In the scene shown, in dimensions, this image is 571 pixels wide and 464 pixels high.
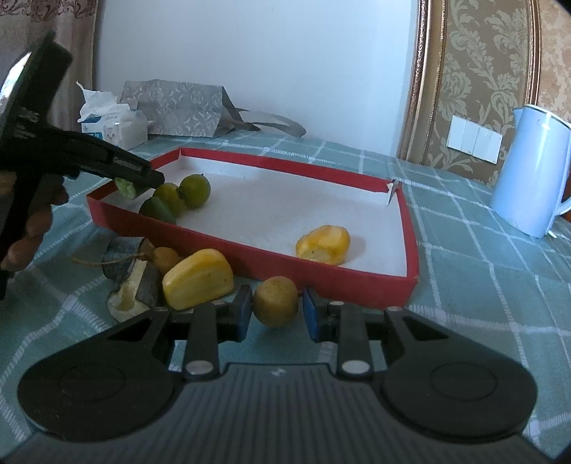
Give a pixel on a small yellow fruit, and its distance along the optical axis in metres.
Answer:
[164,258], 0.181 metres

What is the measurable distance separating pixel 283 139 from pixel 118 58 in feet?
2.946

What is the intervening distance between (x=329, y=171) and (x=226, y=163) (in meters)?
0.148

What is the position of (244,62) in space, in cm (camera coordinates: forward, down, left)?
(73.3, -52.2, 10.6)

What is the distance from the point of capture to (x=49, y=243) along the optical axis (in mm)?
205

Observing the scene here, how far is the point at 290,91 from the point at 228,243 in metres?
0.704

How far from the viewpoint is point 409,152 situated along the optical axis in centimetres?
63.1

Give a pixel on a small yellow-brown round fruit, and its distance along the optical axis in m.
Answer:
(274, 301), 0.133 m

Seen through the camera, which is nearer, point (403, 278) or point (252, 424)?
point (252, 424)

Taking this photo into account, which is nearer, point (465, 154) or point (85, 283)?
point (85, 283)

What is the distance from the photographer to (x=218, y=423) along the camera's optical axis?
3.9cm

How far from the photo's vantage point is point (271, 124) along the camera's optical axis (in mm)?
619

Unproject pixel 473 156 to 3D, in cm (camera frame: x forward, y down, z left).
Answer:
(57.9, -19.6, -54.9)

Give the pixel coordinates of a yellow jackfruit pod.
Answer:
[323,243]

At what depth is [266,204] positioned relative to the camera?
310 millimetres

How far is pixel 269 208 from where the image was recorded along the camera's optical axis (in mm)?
304

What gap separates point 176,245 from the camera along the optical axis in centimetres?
21.1

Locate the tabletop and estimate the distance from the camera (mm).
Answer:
(500, 285), 213 mm

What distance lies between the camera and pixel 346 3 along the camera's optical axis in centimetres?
55.6

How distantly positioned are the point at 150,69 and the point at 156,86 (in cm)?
45.4

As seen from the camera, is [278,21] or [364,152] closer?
[364,152]
